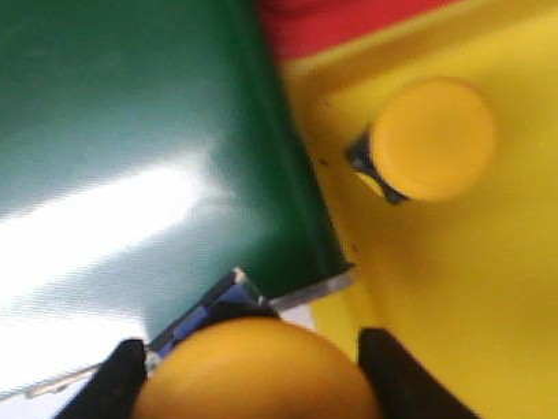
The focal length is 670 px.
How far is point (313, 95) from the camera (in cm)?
25.4
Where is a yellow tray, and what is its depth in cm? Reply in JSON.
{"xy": [535, 288], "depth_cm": 26.7}
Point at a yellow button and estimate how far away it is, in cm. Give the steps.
Pixel: (432, 133)
Edge pixels: (390, 184), (480, 94)
Apparent size = sqrt((480 - 390)^2 + (184 - 94)^2) = 127 px
Real size: about 3.6 cm
Distance = focal length * real size / apparent size = 670 * 3.6 / 127 = 19.0 cm
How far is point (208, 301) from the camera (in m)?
0.130
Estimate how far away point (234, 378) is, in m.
0.091
